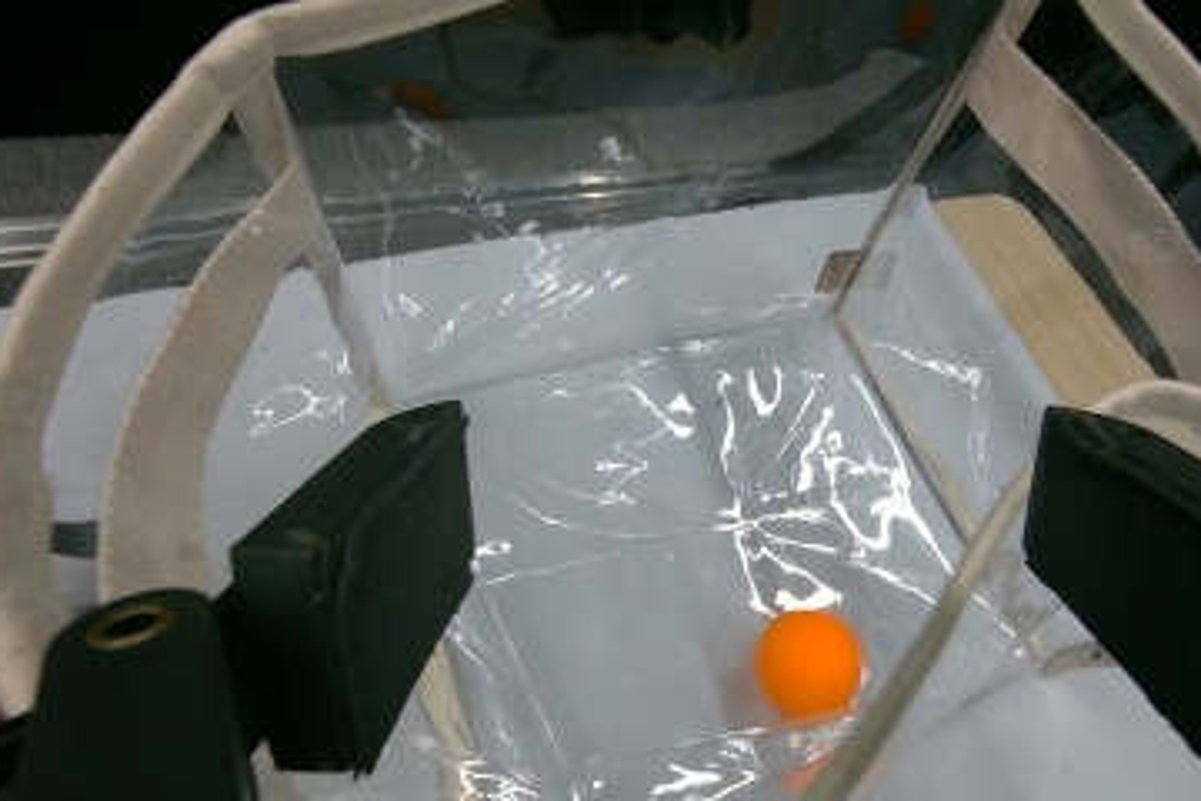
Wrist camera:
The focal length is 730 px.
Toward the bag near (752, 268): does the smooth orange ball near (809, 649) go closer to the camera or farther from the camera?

Farther.

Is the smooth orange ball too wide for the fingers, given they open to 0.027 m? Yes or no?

Yes.

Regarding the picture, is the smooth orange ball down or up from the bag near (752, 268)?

Down.

